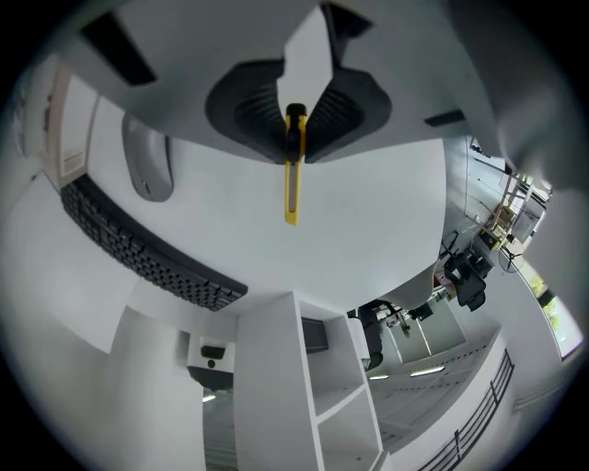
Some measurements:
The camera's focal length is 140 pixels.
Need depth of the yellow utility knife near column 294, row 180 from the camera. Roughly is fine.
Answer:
4 inches
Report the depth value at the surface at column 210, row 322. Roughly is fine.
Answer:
12 inches
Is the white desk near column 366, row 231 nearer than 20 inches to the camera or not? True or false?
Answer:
True
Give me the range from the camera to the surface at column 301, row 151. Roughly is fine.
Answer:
4 inches
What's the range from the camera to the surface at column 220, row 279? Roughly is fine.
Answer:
9 inches
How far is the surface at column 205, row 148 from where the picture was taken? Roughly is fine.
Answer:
4 inches
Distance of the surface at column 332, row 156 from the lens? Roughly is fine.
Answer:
3 inches
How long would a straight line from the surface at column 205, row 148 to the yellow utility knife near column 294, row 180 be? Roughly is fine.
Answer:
4 inches
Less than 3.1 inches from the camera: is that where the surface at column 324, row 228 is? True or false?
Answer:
False
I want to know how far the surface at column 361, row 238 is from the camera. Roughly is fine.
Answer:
8 inches
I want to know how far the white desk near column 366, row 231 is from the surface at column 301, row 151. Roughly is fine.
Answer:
6 inches
